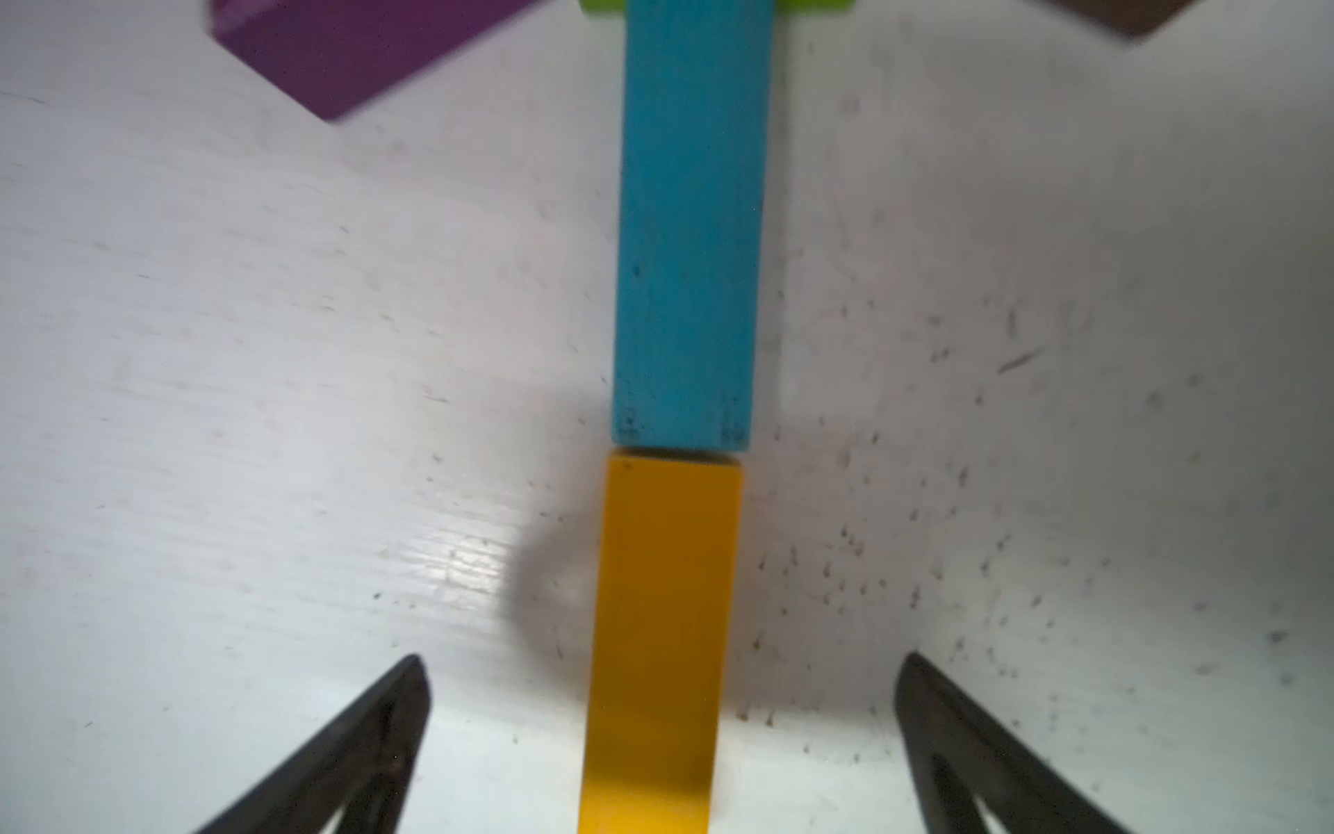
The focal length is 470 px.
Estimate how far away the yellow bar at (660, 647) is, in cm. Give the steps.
Physical size ≈ 2.8 cm
Opposite edges: (593, 642), (724, 653)
Size in the image = √((724 − 593)² + (653 − 642)²) = 131 px
Depth = focal length × physical size / size in the image = 470 × 2.8 / 131 = 10.0 cm
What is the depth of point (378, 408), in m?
0.114
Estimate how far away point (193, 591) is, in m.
0.119
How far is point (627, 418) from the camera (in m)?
0.099
